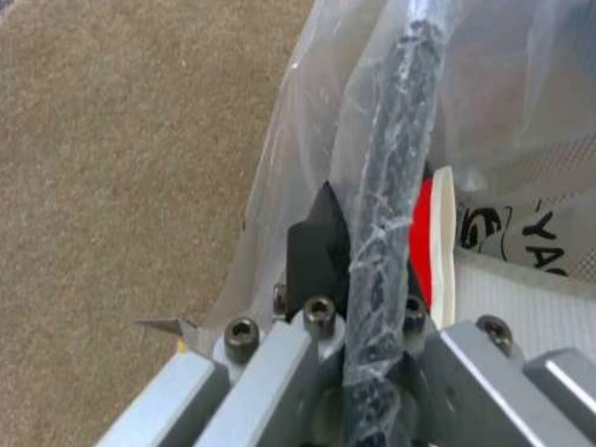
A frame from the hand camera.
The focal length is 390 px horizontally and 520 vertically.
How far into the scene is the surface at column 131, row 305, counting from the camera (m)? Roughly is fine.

0.32 m

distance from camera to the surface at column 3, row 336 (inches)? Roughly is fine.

12 in

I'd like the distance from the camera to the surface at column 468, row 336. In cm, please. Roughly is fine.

9 cm

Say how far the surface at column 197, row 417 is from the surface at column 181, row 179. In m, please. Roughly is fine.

0.29 m

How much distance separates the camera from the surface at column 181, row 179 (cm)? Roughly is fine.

35 cm

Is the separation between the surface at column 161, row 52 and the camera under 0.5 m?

Yes

